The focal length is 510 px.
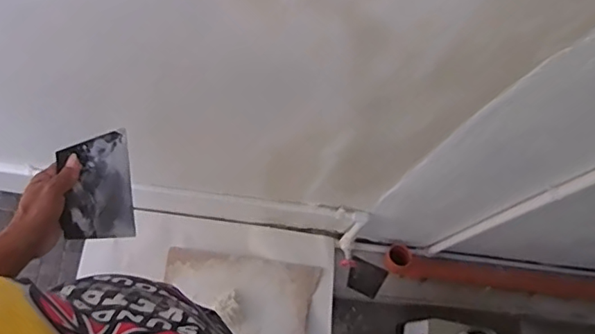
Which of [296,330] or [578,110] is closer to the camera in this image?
[578,110]

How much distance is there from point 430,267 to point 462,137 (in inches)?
32.01

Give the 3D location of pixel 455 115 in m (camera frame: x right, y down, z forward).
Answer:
(0.214, -0.076, 0.764)

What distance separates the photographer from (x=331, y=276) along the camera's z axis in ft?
4.852

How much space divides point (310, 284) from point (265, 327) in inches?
6.71

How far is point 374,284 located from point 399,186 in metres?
0.561

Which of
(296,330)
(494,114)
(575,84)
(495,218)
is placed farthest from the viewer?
(296,330)

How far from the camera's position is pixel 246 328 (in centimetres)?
145.7

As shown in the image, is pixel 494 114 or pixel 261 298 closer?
pixel 494 114

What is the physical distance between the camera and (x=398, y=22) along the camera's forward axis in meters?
0.560

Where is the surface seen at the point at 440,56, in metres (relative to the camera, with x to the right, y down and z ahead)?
(0.158, -0.129, 0.611)

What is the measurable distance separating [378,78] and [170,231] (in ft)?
3.392

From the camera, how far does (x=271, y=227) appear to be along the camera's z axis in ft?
5.158

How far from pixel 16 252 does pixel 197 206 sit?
101.7cm

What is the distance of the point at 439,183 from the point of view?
1037mm

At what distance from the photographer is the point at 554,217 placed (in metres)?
1.412

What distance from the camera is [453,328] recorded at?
1.387 meters

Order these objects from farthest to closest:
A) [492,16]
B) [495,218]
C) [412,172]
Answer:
[495,218] > [412,172] > [492,16]

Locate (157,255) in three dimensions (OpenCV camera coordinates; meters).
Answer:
(-0.423, 0.263, 1.500)

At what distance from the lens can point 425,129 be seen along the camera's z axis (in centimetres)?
81.8

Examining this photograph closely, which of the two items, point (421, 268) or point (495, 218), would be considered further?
point (421, 268)

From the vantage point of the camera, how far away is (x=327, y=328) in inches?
56.74

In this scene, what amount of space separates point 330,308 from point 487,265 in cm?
44.4
